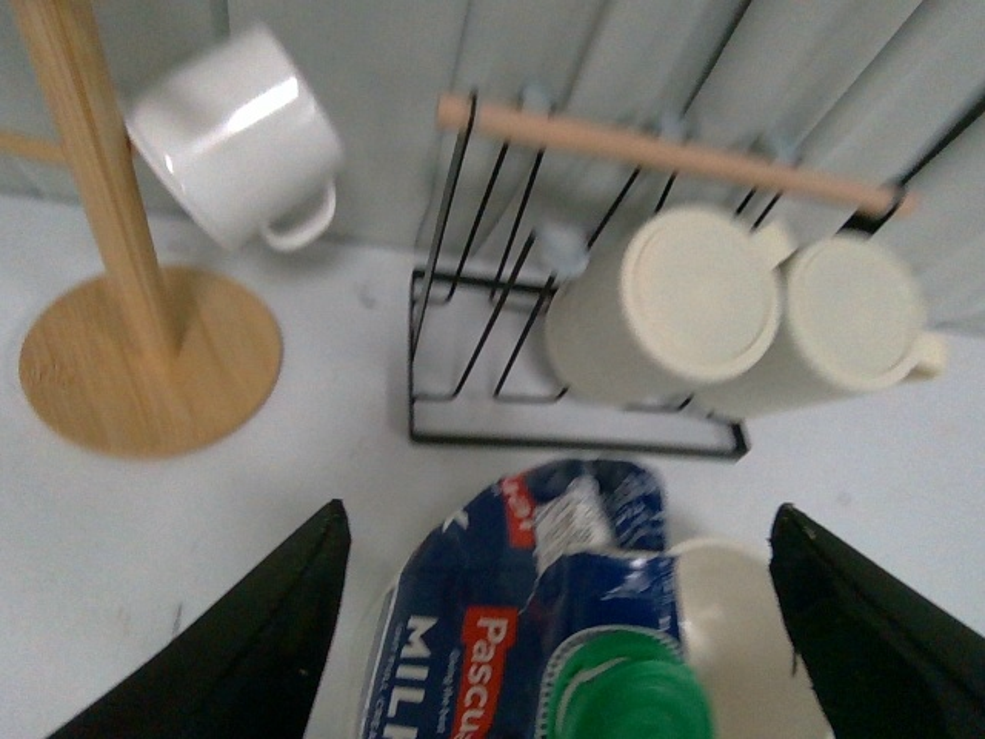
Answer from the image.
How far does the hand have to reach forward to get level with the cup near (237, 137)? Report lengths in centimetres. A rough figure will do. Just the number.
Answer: 17
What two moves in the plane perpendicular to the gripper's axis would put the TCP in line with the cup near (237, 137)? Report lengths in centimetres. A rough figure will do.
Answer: 11 to the left and 3 up
